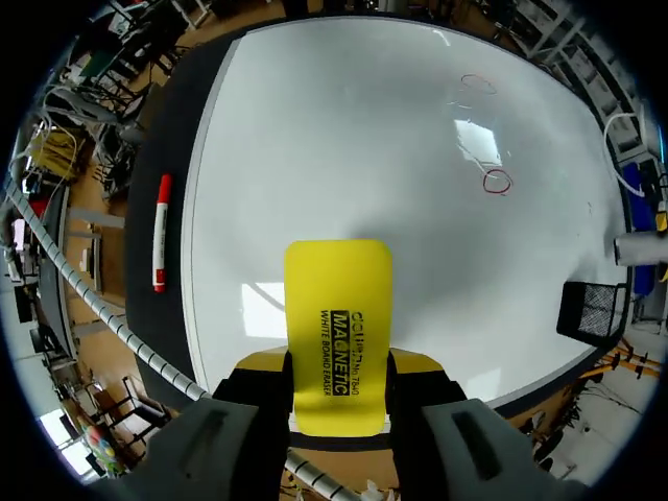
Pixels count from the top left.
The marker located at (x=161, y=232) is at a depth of 197 millimeters.
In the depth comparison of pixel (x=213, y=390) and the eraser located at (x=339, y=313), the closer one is the eraser located at (x=339, y=313).
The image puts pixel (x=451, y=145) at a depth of 186 millimeters.
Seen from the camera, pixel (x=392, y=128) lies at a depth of 189 millimeters.
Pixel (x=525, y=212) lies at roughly 180 millimeters from the camera.
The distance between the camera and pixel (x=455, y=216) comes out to 185 millimeters.
